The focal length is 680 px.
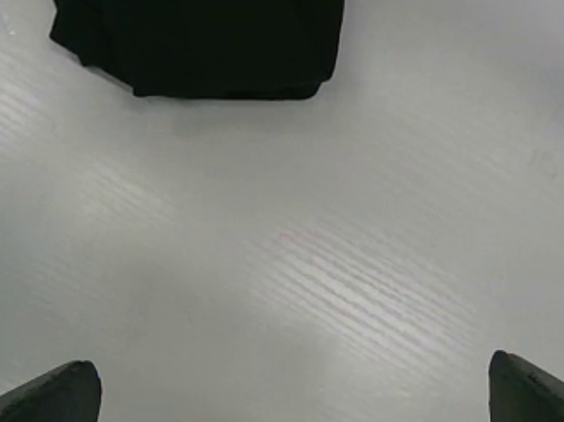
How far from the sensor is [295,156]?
0.292m

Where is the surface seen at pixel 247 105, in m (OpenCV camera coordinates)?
(-0.014, -0.044, 0.293)

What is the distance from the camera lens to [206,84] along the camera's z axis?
0.268 m

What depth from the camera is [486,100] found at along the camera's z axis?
0.301m

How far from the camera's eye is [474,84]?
0.987 feet

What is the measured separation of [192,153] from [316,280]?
0.074 m

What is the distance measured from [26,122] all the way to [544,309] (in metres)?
0.234

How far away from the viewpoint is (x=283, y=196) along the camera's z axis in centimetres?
29.0

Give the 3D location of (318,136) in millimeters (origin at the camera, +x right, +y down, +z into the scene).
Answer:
(16, -31, 294)

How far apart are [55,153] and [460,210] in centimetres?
17.2

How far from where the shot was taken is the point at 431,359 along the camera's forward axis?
0.285 metres

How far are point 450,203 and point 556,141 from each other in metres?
0.057

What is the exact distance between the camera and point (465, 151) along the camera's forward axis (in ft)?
0.975

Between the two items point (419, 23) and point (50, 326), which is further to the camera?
point (419, 23)

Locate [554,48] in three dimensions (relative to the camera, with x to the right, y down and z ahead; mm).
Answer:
(122, -72, 305)

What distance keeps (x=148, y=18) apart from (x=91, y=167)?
0.067 metres

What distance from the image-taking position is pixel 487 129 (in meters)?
0.299

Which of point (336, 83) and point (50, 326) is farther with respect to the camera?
point (336, 83)

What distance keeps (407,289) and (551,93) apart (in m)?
0.109

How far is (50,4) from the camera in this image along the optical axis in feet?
0.960
